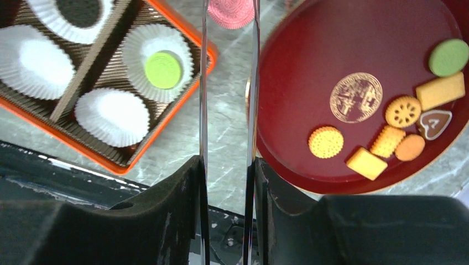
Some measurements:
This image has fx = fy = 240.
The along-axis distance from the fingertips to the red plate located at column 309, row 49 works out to nineteen centimetres.
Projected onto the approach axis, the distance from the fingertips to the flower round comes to fifteen centimetres.
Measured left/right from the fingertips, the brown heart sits twenty-eight centimetres right.
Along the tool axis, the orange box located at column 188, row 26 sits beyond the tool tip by seventeen centimetres.
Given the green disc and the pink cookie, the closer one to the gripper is the pink cookie.
